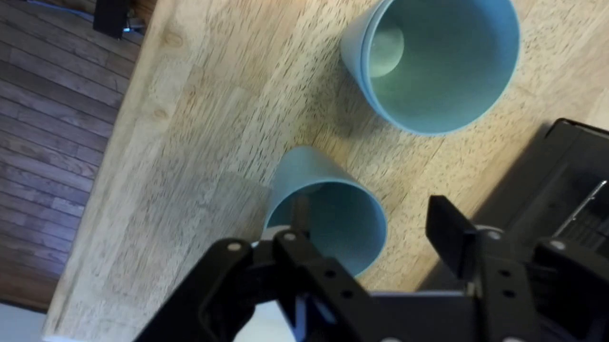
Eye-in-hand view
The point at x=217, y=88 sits 32.1 cm from the camera.
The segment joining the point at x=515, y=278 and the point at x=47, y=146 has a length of 147.3 cm.
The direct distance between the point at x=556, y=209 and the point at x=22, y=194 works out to 157.4 cm.
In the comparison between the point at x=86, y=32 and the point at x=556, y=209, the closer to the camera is the point at x=556, y=209.
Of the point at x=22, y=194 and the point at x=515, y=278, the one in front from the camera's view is the point at x=515, y=278.
